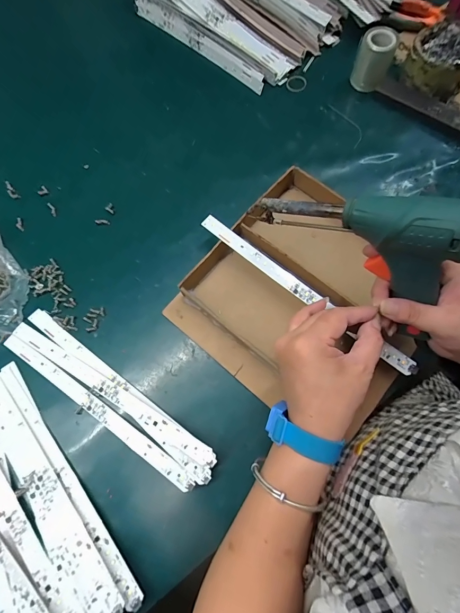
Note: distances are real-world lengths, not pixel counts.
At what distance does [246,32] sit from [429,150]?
35.2cm

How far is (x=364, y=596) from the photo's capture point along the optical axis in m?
0.171

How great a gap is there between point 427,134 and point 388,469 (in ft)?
1.490

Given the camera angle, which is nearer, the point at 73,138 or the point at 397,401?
the point at 397,401

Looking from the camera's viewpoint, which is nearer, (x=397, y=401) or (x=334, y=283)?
(x=334, y=283)

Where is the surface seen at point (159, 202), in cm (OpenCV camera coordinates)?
(-10.1, -14.8, 45.1)

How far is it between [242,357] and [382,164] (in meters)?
0.338

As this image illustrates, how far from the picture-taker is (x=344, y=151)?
46.4 cm

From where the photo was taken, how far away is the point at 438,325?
0.275 meters

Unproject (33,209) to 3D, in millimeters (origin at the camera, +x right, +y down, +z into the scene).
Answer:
(-283, -140, 455)

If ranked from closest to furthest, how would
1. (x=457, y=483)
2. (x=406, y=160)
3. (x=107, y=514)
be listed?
(x=457, y=483)
(x=107, y=514)
(x=406, y=160)

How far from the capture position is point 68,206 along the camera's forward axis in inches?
17.92

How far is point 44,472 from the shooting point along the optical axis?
0.348 metres

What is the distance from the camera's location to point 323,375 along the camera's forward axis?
0.250m

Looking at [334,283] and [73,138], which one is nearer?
[334,283]

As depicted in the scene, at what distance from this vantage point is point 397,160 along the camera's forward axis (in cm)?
45.5

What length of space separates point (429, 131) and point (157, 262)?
42.6 centimetres

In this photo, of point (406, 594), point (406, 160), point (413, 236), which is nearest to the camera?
point (406, 594)

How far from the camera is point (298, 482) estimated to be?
26.1cm

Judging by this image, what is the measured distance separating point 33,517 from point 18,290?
0.868ft

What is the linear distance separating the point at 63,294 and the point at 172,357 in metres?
0.169

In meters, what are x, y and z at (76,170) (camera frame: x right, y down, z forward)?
(-0.230, -0.205, 0.474)

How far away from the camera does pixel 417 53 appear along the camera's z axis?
1.459 feet
